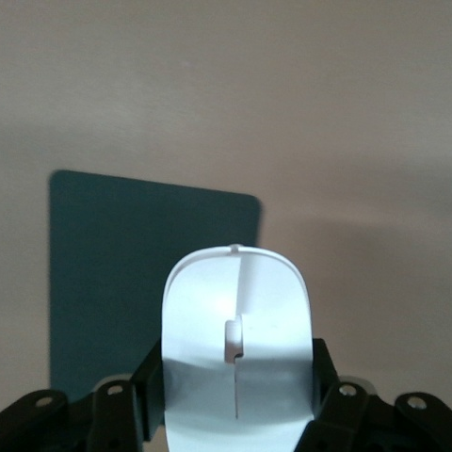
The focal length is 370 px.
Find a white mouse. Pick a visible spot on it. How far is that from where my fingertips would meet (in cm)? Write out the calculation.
Where the fingertips would meet: pixel (240, 368), depth ~ 16.4 cm
White mouse: pixel (236, 347), depth ~ 13.0 cm
Forward = object depth - fingertip depth = 13.0 - 16.4 = -3.4 cm
Right of the fingertips ~ 0.1 cm
Down from the fingertips ~ -2.0 cm
Total distance = sqrt(forward**2 + right**2 + down**2) = sqrt((-3.4)**2 + 0.1**2 + (-2.0)**2) = 3.9 cm
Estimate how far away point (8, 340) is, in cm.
30.4
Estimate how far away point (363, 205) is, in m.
0.264
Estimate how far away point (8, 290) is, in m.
0.294
